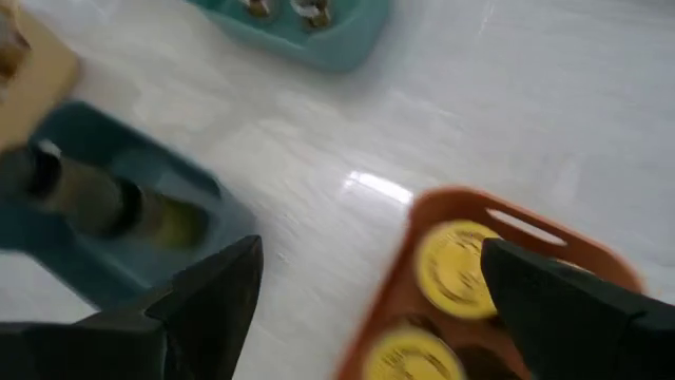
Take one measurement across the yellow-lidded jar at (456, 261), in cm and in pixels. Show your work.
Physical size: about 4.8 cm
Edges: (455, 314), (458, 220)
Size in the image = sqrt((458 - 455)^2 + (314 - 220)^2) = 94 px
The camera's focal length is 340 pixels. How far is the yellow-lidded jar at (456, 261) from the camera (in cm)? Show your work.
Distance = focal length * physical size / size in the image = 340 * 4.8 / 94 = 17.4 cm
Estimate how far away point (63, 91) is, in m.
0.388
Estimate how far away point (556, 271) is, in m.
0.079
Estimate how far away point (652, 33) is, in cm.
29.1
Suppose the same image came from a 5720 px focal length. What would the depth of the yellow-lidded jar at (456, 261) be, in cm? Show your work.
Distance = focal length * physical size / size in the image = 5720 * 4.8 / 94 = 292.1 cm
